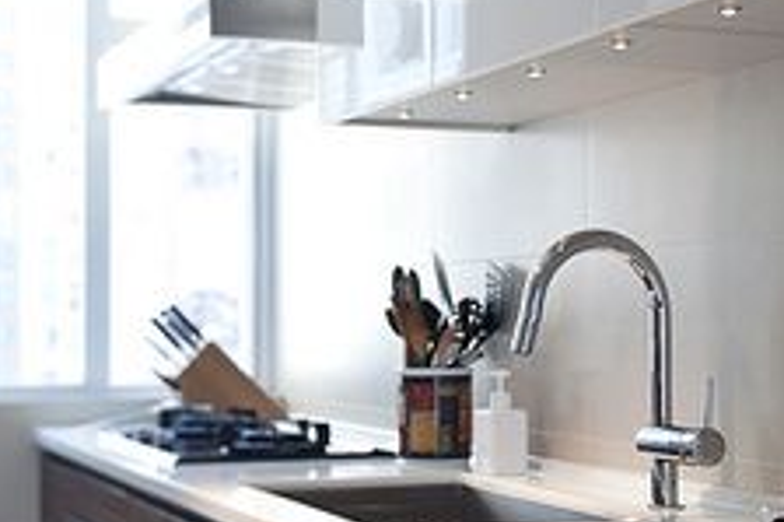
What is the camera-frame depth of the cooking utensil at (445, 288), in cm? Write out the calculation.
Edge pixels: (434, 251), (451, 317)
Physical size across the view ≈ 13.7 cm
Apparent size = √((451 − 434)² + (317 − 251)²) = 68 px
Focal length ≈ 1930 px
Distance = focal length × physical size ÷ apparent size = 1930 × 13.7 ÷ 68 = 388.8 cm
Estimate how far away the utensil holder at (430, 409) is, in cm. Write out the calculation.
Edge pixels: (433, 368), (433, 461)
Physical size across the view ≈ 16.6 cm
Apparent size = 461 − 368 = 93 px
Distance = focal length × physical size ÷ apparent size = 1930 × 16.6 ÷ 93 = 344.5 cm
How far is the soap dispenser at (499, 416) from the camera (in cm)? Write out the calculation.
Edge pixels: (500, 368), (499, 478)
Physical size across the view ≈ 18.0 cm
Apparent size = √((500 − 499)² + (478 − 368)²) = 110 px
Distance = focal length × physical size ÷ apparent size = 1930 × 18.0 ÷ 110 = 315.8 cm
